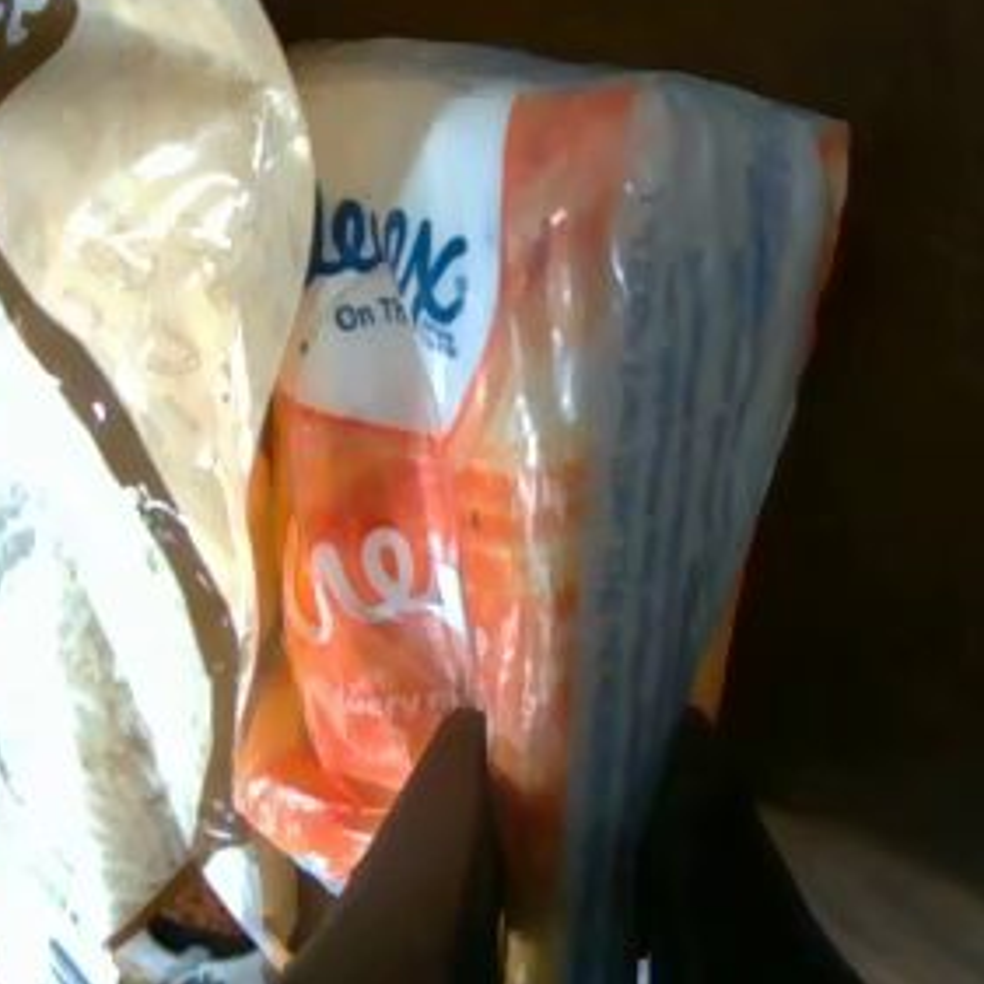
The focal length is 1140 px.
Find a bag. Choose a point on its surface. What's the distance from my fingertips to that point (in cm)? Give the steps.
Where the fingertips would meet: at (554, 774), depth ≈ 9.5 cm
Bag: at (572, 250), depth ≈ 6.6 cm
Forward = object depth − fingertip depth = 6.6 − 9.5 = -2.9 cm
Right of the fingertips ≈ 0.1 cm
Down from the fingertips ≈ -4.1 cm
Total distance = √(forward² + right² + down²) = √((-2.9)² + 0.1² + (-4.1)²) = 5.0 cm
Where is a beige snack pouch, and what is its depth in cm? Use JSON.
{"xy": [57, 117], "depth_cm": 9.7}
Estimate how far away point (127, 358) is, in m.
0.096
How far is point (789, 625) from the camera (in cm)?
9.1
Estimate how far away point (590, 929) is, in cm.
8.0
